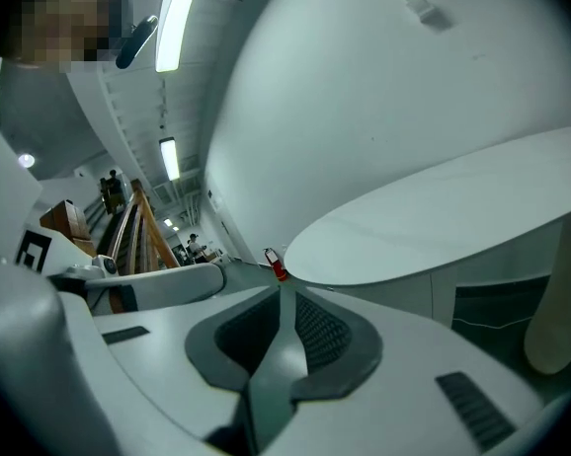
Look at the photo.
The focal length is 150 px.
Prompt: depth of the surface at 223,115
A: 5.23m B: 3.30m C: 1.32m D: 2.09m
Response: C

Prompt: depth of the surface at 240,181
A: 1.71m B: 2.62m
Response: A

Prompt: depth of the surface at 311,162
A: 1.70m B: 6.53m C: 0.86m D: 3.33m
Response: C

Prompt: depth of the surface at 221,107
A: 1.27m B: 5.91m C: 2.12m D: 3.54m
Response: A

